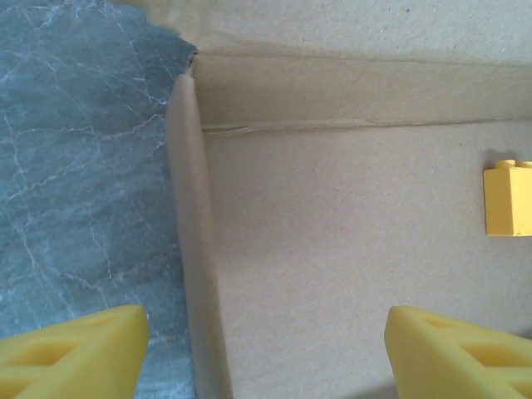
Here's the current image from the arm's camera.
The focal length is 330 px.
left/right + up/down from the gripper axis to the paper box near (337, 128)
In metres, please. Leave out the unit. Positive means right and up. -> 0.035, 0.033
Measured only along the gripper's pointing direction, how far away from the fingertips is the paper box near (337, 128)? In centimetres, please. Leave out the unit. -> 9.4
